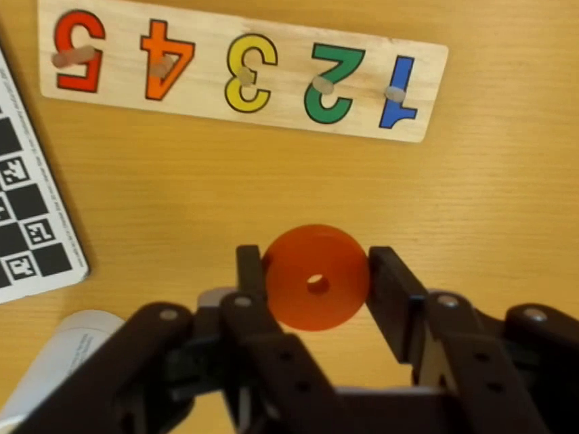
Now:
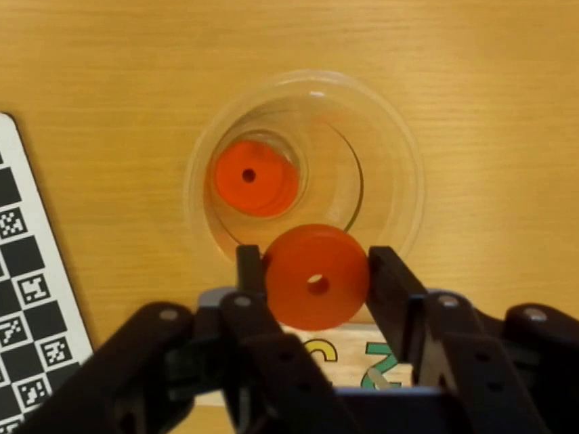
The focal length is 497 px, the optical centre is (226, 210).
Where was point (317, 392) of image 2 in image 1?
on the gripper
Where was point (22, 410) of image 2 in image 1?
out of view
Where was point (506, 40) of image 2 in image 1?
out of view
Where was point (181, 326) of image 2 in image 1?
on the gripper
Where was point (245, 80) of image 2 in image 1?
out of view
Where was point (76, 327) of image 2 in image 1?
out of view
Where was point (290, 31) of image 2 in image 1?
out of view
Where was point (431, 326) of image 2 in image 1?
on the gripper
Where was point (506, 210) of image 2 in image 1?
out of view
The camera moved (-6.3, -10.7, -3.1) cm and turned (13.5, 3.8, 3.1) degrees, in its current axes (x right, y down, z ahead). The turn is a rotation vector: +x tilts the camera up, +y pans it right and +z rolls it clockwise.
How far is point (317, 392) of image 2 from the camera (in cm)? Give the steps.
In image 1: it moves with the camera, so can't triangulate
Depth by eye ≈ 8.6 cm
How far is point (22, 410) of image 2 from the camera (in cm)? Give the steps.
In image 1: out of view, so can't triangulate
Depth by eye ≈ 29.4 cm
